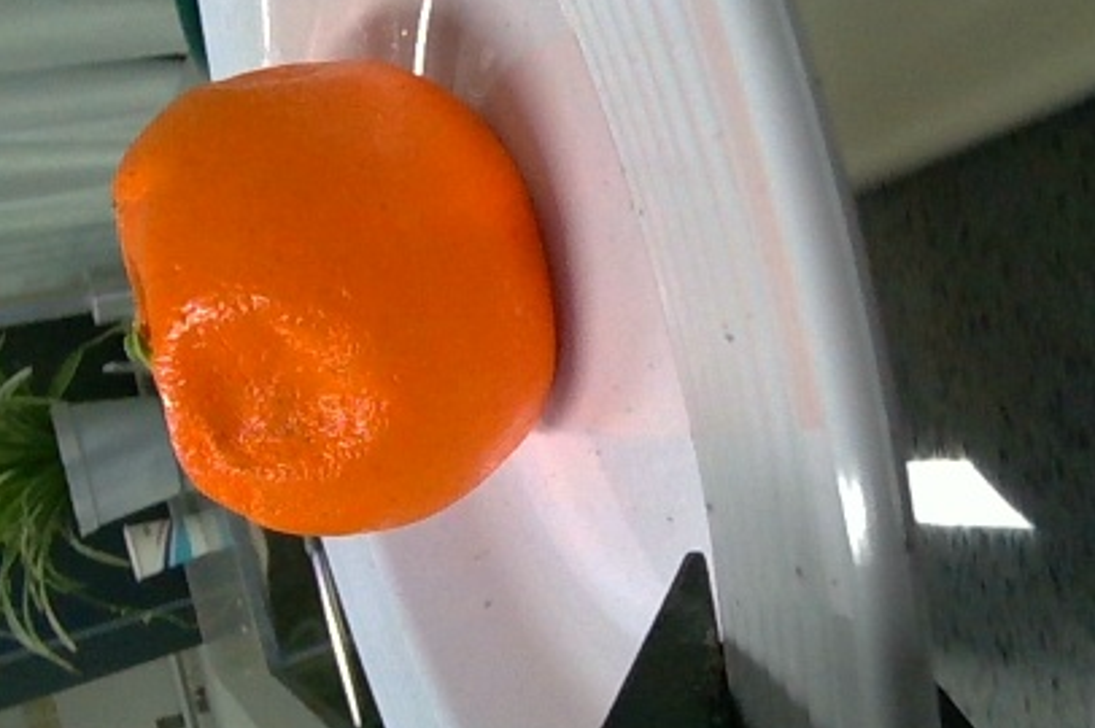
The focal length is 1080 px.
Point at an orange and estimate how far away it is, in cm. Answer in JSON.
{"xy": [327, 222], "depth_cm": 13.9}
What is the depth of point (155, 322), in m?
0.14
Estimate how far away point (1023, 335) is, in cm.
17.6
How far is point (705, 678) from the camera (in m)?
0.08
